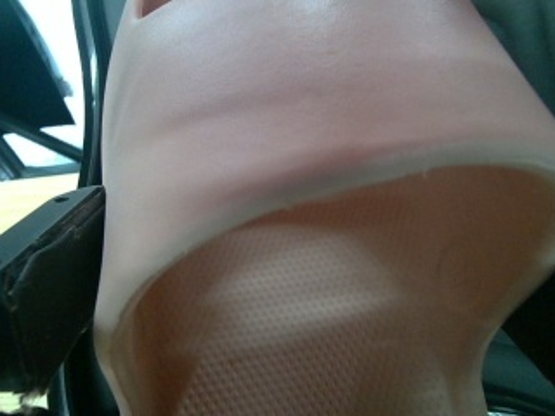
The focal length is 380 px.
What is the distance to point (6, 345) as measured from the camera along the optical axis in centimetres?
6.1

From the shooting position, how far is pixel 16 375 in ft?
0.20

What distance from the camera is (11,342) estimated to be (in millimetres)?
60

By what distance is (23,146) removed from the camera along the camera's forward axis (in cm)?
38.5

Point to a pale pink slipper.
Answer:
[311, 174]
